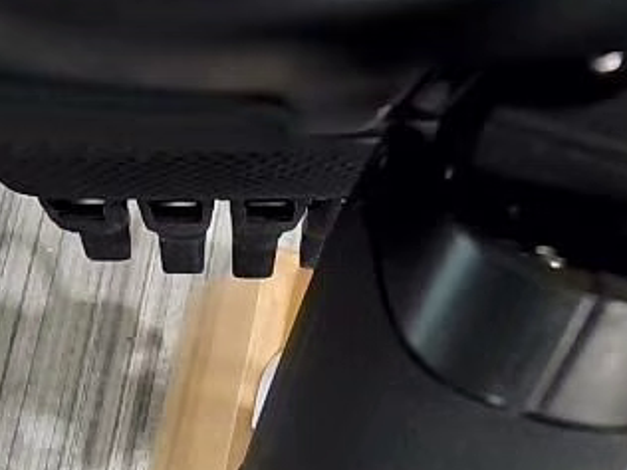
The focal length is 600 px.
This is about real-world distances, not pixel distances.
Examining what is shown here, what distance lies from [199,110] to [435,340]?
35 millimetres

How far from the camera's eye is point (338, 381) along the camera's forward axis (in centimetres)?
7.6

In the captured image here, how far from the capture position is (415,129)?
7.3 cm

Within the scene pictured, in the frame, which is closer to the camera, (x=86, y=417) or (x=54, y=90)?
(x=54, y=90)

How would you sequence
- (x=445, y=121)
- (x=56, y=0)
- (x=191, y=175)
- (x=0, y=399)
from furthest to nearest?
1. (x=0, y=399)
2. (x=191, y=175)
3. (x=445, y=121)
4. (x=56, y=0)

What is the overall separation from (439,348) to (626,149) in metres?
0.029

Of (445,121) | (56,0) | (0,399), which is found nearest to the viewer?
(56,0)

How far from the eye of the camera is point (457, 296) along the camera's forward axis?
0.067m

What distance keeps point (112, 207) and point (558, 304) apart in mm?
94

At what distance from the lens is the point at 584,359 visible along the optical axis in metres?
0.067

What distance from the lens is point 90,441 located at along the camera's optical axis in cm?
53.6

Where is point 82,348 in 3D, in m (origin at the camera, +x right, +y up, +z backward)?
(-0.223, -0.109, -0.554)

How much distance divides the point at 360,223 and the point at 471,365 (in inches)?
0.82

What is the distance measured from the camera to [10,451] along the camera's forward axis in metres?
0.500

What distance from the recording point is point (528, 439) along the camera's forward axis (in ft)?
0.232

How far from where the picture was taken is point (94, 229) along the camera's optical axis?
0.141m

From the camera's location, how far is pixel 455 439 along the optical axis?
0.234 ft

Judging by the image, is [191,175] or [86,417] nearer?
[191,175]

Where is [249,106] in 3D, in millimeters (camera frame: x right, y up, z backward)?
(-7, 13, -64)

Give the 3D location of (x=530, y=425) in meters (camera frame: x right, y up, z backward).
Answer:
(0.024, -0.022, -0.070)

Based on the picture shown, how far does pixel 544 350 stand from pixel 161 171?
0.057 metres

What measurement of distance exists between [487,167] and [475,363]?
0.021m

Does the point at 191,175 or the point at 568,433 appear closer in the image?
the point at 568,433
